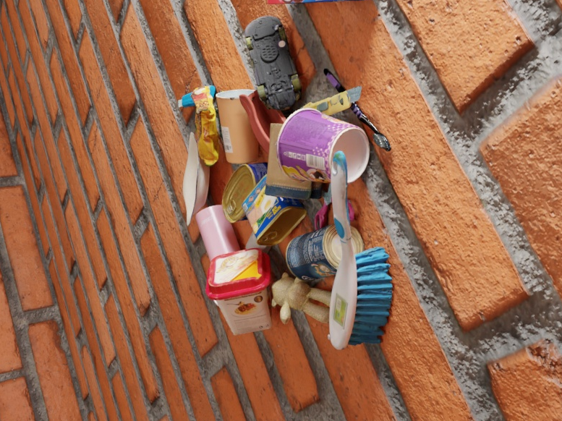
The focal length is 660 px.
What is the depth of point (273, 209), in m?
1.103
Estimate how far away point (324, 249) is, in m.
0.977
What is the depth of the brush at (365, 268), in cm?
92.0
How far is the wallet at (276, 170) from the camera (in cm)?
103.4
